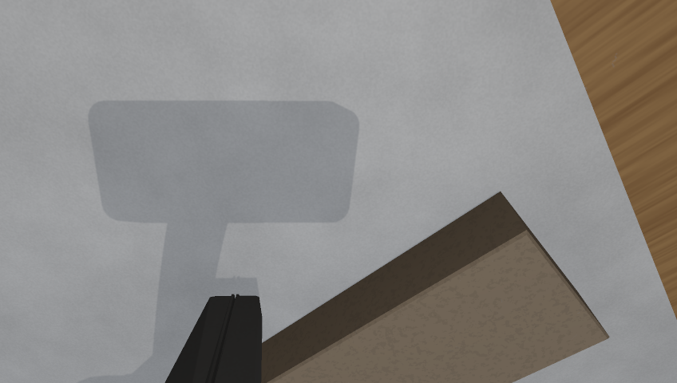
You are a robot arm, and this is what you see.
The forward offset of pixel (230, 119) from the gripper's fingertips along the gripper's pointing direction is twenty-four millimetres.
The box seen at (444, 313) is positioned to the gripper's right.
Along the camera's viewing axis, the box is one hundred twenty-six millimetres out.
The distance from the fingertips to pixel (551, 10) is one hundred seventeen millimetres.
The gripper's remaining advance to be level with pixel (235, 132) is twenty-four millimetres.
